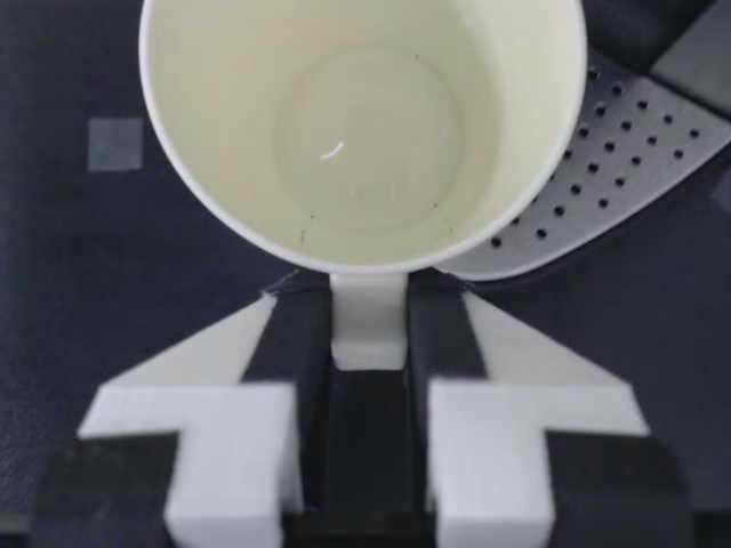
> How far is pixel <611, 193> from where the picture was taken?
228 millimetres.
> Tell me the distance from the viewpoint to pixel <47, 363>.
248 millimetres.
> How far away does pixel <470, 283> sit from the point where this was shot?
223 millimetres.
